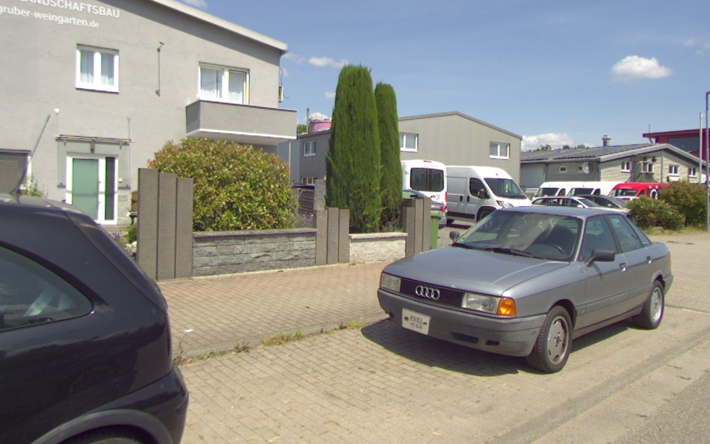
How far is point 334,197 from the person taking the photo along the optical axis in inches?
423

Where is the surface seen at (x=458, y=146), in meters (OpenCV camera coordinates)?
(7.92, -5.63, 40.63)

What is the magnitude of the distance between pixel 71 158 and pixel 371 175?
9736 mm

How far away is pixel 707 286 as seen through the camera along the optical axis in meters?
9.51

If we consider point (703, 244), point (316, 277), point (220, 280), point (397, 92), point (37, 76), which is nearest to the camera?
point (220, 280)

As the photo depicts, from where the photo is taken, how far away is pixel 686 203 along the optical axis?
27.0 m

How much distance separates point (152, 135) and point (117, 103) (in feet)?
4.44

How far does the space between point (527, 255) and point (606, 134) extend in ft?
188

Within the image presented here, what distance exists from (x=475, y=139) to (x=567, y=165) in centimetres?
1192

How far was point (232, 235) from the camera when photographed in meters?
8.15

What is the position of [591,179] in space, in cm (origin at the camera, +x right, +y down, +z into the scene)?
(1673, -295, 3820)

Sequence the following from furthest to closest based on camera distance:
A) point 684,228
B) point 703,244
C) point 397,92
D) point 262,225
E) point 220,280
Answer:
1. point 684,228
2. point 703,244
3. point 397,92
4. point 262,225
5. point 220,280

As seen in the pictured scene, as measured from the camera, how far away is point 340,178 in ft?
34.9

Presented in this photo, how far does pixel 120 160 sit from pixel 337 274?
33.5 ft

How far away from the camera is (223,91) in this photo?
677 inches

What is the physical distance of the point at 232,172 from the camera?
8558 mm

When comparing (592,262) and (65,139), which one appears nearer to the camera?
(592,262)

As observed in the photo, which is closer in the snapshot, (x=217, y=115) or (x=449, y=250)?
(x=449, y=250)

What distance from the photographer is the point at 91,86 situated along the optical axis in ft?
49.0

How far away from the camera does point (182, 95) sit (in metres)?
16.3

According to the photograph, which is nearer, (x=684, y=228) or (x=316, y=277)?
(x=316, y=277)

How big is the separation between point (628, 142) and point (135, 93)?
5060 cm

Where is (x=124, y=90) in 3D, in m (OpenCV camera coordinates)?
(-7.08, -3.86, 15.35)
